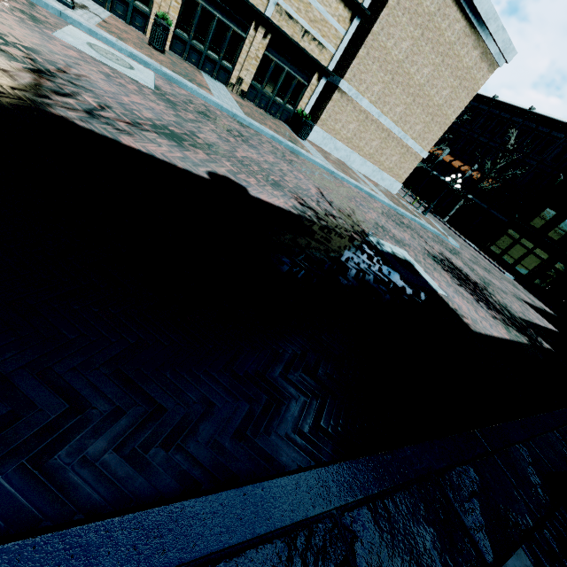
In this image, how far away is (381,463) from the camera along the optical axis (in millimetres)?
2227

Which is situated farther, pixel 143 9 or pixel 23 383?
pixel 143 9

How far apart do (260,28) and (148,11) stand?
484 cm

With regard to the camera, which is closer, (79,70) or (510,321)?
(79,70)

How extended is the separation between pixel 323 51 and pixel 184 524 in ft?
62.2

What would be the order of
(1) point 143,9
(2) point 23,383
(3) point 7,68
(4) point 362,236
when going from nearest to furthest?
(2) point 23,383 → (3) point 7,68 → (4) point 362,236 → (1) point 143,9

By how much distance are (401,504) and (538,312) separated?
842 inches

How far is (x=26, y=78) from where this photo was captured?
4.02 meters

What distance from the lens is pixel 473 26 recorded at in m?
16.1

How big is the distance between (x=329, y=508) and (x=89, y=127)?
5.18 meters

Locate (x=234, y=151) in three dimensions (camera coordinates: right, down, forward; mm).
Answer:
(-1220, -3265, 7035)

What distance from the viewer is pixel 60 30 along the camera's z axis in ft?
21.4

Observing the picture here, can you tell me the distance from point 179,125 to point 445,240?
1810 centimetres

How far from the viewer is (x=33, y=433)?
140cm

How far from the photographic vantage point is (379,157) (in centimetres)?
2017

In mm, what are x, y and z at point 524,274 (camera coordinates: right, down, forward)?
(22033, -852, 25969)

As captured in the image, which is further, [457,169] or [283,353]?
[457,169]

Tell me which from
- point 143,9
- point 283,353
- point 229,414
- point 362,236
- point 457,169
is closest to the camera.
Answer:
point 229,414

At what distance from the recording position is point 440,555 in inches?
76.5

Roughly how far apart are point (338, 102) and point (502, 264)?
22.6m

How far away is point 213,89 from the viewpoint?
11531 mm

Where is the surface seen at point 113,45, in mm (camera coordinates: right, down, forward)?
(-4834, -6778, 8078)

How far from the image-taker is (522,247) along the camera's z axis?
86.6 ft
